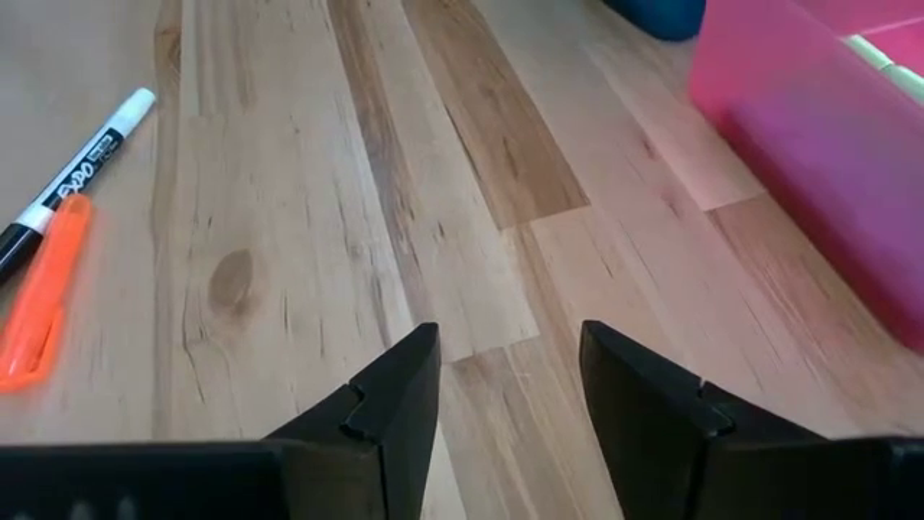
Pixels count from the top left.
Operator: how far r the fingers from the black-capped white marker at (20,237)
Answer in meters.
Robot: Distance is 0.211 meters.
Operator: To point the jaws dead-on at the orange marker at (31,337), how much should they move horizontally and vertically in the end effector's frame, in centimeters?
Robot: It's 17.1 centimeters to the left and 3.0 centimeters down in the gripper's frame.
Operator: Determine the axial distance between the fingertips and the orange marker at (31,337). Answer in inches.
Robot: Close to 2.0 inches.
